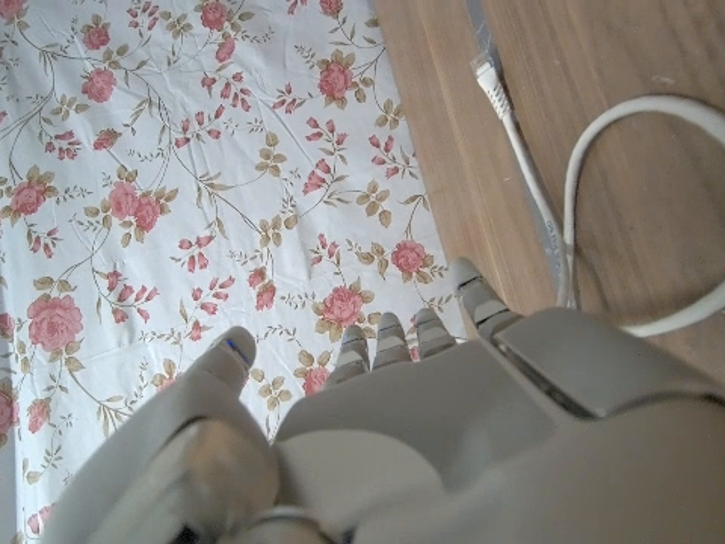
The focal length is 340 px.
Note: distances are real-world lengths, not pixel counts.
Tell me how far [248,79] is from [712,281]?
60.5cm

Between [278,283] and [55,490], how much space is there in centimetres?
41.9

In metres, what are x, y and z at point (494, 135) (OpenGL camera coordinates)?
(0.101, 0.097, -0.272)

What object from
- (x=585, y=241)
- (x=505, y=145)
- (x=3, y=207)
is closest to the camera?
(x=585, y=241)

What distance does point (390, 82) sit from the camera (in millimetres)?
541

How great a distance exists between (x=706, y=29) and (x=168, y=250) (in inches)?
22.61

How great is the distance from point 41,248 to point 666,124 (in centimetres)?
73.1

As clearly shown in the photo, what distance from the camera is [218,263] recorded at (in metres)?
0.506

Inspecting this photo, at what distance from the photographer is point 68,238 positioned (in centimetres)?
51.1

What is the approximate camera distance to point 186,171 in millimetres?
531

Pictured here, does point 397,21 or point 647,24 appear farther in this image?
point 397,21

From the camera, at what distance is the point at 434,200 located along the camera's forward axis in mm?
481

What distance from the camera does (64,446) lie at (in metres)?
0.453

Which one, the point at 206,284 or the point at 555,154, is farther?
the point at 206,284

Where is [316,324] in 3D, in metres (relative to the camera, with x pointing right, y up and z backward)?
(-0.070, -0.071, -0.490)

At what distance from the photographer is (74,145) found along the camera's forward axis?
21.36 inches

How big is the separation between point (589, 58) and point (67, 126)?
0.740m

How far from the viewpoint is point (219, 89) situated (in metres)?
0.554

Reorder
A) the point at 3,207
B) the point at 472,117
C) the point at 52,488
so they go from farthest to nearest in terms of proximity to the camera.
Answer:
the point at 3,207, the point at 52,488, the point at 472,117

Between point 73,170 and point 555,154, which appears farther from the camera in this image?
point 73,170

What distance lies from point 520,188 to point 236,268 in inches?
15.76

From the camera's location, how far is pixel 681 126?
0.135 metres

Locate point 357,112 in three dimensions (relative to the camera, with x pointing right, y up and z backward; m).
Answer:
(-0.011, 0.230, -0.537)
